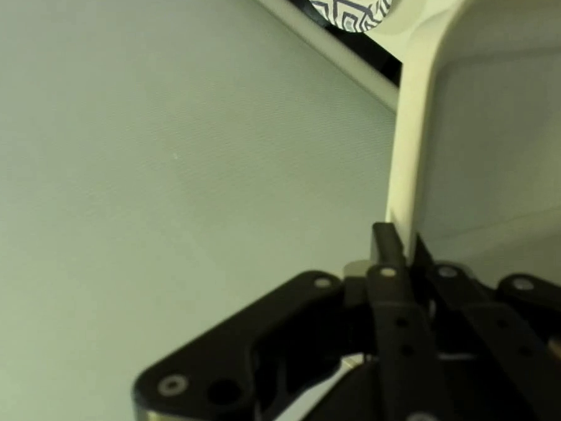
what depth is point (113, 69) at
65.1cm.
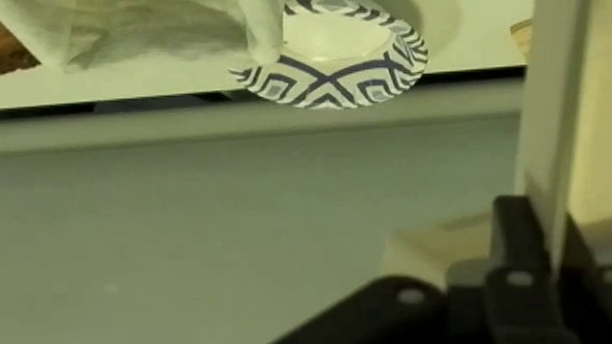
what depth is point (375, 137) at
72.5cm.
